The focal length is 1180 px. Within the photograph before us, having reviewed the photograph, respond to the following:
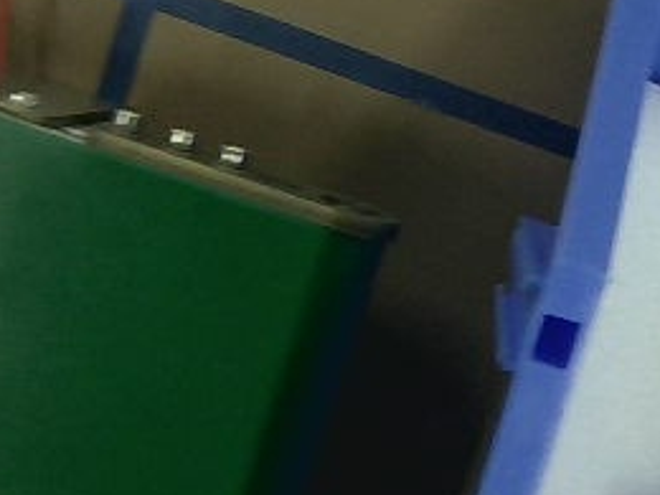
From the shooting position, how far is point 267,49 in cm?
37.2

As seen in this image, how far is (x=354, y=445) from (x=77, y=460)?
3.88 inches

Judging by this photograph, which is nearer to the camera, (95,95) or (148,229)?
(148,229)

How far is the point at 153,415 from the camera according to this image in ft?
1.04

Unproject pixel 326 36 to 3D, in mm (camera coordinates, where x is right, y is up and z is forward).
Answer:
(-1, 66, 369)

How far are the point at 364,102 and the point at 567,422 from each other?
11.6cm

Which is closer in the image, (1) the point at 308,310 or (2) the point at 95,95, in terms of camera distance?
(1) the point at 308,310

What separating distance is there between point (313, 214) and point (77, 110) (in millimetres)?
83

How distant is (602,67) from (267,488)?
0.14 meters

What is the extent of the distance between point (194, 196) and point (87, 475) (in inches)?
3.08

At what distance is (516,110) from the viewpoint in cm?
36.4

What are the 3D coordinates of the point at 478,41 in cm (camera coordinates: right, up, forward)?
(4.6, 6.4, 36.3)

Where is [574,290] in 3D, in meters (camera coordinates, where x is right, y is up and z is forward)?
(0.049, -0.009, 0.235)

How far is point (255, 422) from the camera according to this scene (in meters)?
0.32

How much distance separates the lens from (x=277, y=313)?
0.31 m

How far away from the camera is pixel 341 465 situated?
0.39m

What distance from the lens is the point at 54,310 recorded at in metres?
0.32

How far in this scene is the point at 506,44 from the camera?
1.186ft

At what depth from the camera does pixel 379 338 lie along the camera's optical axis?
383 mm
